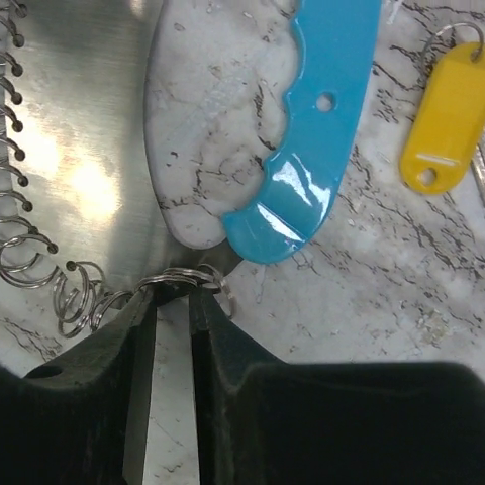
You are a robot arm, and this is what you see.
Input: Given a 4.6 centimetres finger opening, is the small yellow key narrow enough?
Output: yep
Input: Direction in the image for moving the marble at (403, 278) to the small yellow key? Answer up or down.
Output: up
